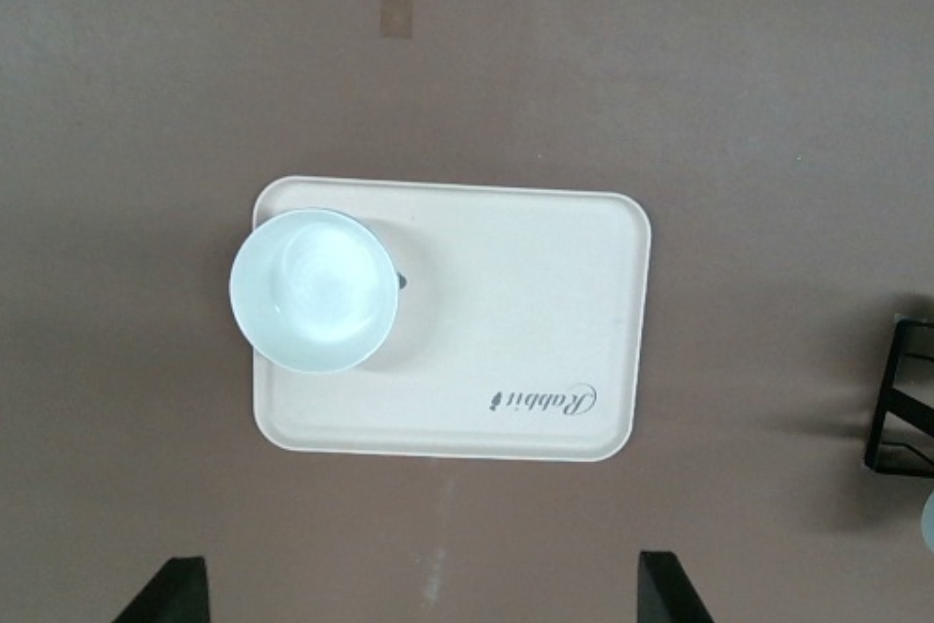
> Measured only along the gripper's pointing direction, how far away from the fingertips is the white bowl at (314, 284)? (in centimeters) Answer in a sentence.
Along the tool axis, the white bowl at (314, 284) sits beyond the tool tip by 39.4 centimeters.
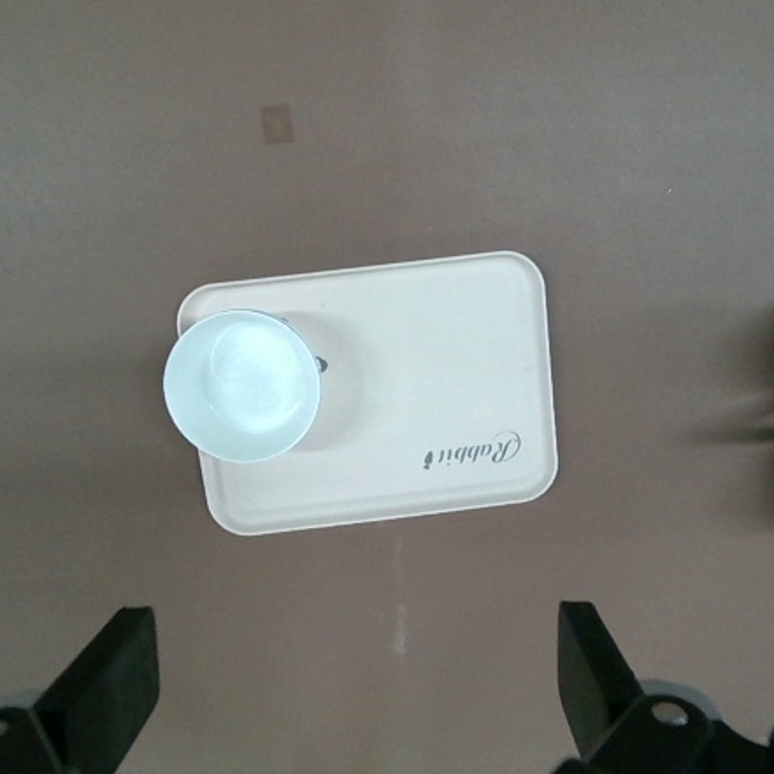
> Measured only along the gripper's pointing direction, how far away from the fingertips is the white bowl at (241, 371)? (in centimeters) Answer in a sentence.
Along the tool axis, the white bowl at (241, 371) sits beyond the tool tip by 39.7 centimeters.
